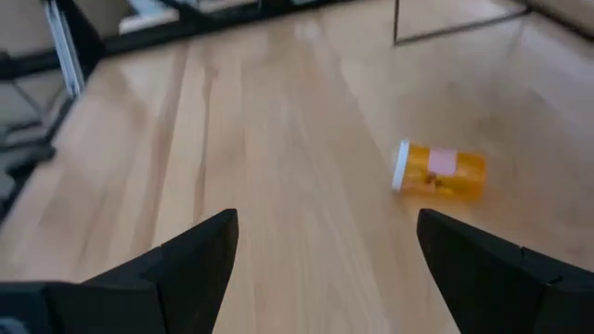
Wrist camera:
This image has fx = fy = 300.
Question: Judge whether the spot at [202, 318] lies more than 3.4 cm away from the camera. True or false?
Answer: true

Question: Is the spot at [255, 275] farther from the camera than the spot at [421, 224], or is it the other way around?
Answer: the spot at [255, 275]

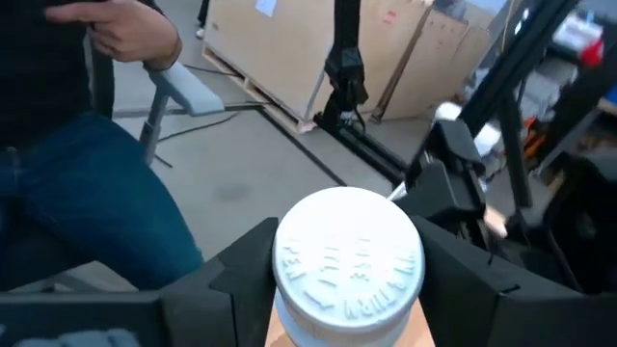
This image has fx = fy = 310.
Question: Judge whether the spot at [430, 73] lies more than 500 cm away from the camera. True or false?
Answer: false

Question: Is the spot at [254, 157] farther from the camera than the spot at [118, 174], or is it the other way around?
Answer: the spot at [254, 157]

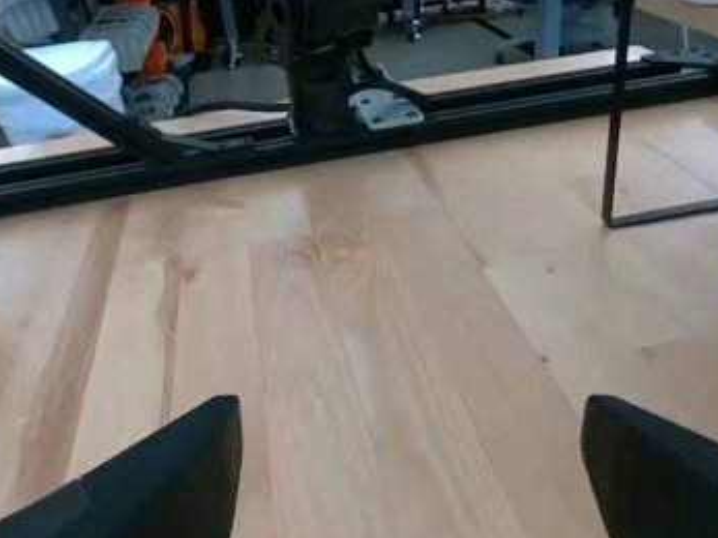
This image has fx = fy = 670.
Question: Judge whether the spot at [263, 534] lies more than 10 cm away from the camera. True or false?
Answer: true

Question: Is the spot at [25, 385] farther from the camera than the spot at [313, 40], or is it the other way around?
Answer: the spot at [313, 40]

